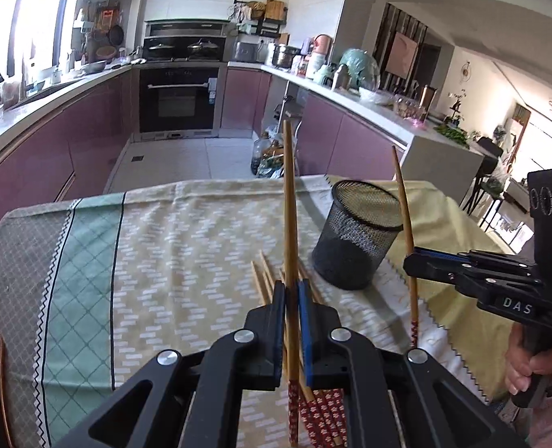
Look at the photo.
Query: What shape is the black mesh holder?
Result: Roughly cylindrical
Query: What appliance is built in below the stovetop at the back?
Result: An oven
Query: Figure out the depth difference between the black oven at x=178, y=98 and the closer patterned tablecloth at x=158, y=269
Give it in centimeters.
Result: 177.3
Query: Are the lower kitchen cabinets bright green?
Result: No, the lower kitchen cabinets are purple.
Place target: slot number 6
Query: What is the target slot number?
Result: 6
